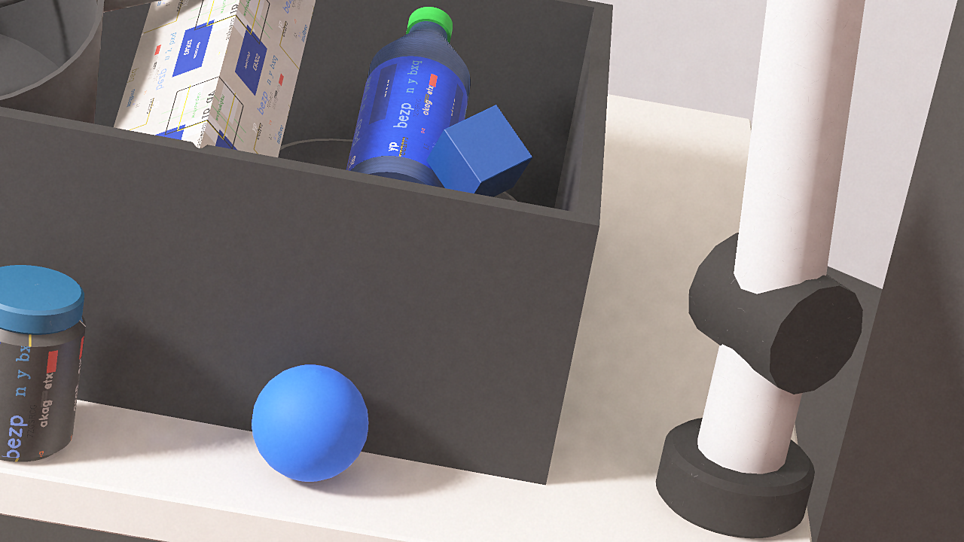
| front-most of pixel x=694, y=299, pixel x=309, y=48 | Pixel x=694, y=299. |
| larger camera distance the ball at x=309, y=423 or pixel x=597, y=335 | Pixel x=597, y=335. |
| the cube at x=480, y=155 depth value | 1.56m. |
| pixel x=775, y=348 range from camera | 1.45m. |
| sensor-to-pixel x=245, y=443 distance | 1.51m. |
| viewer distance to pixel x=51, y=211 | 1.48m. |
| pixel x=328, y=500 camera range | 1.47m. |
